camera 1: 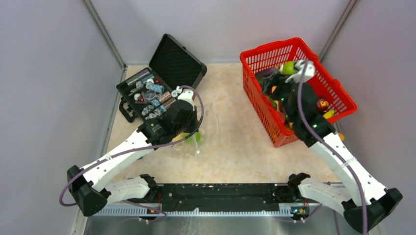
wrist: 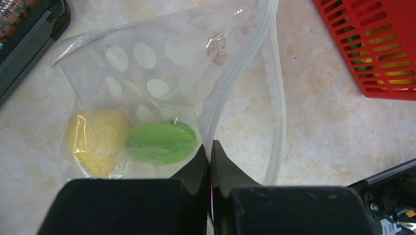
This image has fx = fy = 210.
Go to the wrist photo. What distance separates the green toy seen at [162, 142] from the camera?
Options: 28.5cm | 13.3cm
28.5cm
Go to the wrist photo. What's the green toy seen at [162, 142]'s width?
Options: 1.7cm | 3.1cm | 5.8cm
5.8cm
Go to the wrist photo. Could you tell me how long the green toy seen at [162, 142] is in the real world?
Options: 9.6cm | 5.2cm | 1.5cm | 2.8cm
9.6cm
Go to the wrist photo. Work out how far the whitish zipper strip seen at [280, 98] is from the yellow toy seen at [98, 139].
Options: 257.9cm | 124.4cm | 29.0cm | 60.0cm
29.0cm
